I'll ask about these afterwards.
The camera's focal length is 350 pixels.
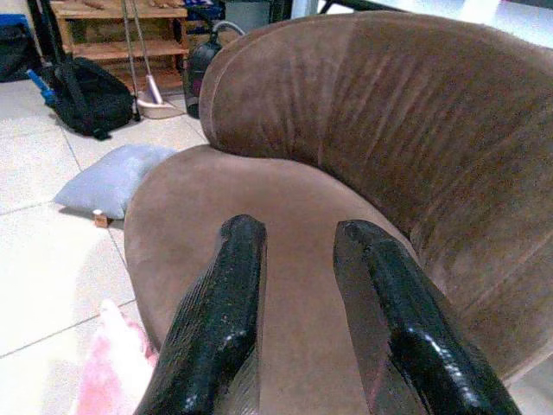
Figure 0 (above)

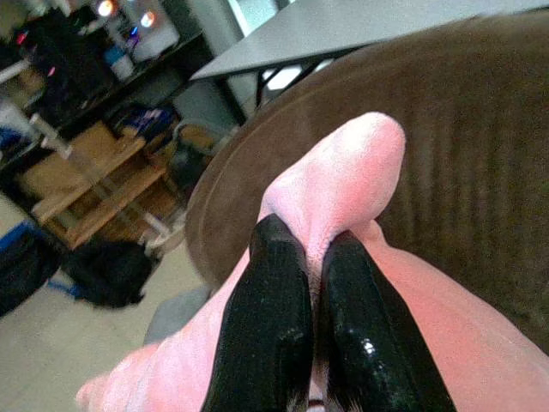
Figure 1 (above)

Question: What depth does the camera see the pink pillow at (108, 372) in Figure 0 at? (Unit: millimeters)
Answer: 492 mm

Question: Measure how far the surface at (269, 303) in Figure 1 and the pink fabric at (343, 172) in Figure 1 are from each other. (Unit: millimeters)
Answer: 38 mm

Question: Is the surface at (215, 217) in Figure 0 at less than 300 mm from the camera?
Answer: No

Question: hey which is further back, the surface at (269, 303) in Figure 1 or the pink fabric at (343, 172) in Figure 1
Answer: The pink fabric at (343, 172) in Figure 1

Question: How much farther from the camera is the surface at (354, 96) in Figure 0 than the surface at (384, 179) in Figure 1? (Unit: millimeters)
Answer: 659 mm

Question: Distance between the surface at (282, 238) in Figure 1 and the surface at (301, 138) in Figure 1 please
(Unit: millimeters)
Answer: 542 mm

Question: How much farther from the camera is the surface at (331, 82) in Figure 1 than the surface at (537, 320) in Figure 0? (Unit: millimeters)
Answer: 226 mm

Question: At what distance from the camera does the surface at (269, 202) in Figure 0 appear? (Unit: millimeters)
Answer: 683 mm

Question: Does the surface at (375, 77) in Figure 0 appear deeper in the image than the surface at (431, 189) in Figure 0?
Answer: Yes

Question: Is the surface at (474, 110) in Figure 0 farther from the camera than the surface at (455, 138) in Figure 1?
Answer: Yes

